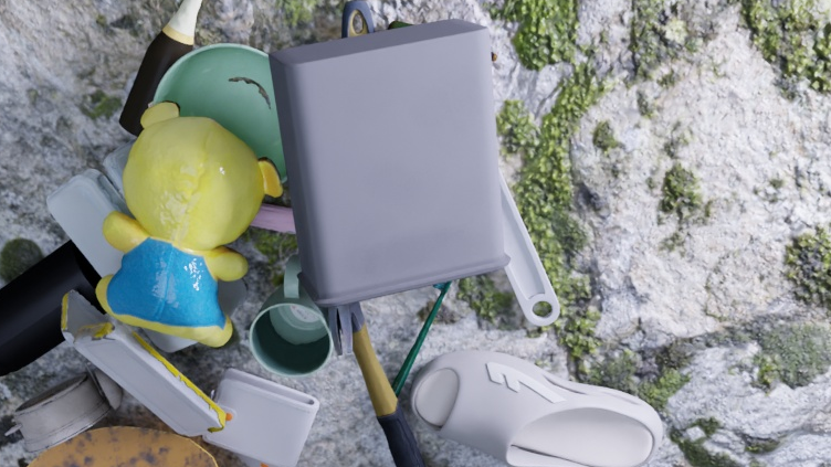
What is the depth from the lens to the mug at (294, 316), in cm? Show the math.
Edges: (293, 256), (293, 376)
Physical size parallel to the image plane ≈ 12.4 cm
Size in the image = 376 - 256 = 120 px
Focal length ≈ 1010 px
Distance from the camera = focal length · physical size / size in the image = 1010 · 12.4 / 120 = 104.4 cm
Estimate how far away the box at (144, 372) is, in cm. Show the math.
Edges: (62, 298), (221, 430)
Physical size parallel to the image plane ≈ 21.4 cm
Size in the image = √((221 - 62)² + (430 - 298)²) = 207 px
Distance from the camera = focal length · physical size / size in the image = 1010 · 21.4 / 207 = 104.4 cm
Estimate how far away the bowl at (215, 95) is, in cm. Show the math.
Edges: (153, 96), (286, 174)
Physical size parallel to the image plane ≈ 14.9 cm
Size in the image = √((286 - 153)² + (174 - 96)²) = 154 px
Distance from the camera = focal length · physical size / size in the image = 1010 · 14.9 / 154 = 97.7 cm
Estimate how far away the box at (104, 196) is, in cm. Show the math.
Edges: (63, 182), (194, 345)
Physical size parallel to the image plane ≈ 21.6 cm
Size in the image = √((194 - 63)² + (345 - 182)²) = 209 px
Distance from the camera = focal length · physical size / size in the image = 1010 · 21.6 / 209 = 104.4 cm
